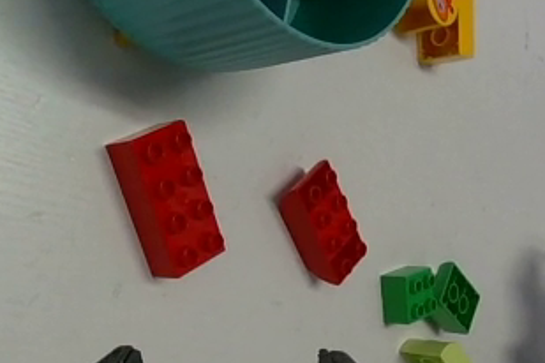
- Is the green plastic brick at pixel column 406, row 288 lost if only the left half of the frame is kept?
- Yes.
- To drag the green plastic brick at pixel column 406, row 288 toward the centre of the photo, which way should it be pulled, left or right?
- Left.
